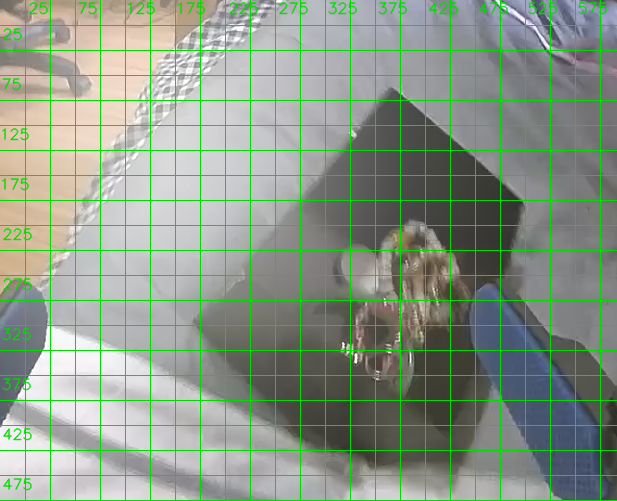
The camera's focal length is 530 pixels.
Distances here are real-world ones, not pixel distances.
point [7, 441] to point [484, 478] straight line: 8.8 inches
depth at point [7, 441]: 7.5 inches
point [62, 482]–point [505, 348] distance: 7.0 inches
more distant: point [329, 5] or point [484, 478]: Point [329, 5]
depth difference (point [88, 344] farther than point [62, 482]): 1.7 inches
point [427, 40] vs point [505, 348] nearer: Point [505, 348]
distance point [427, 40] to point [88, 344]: 14.6 inches
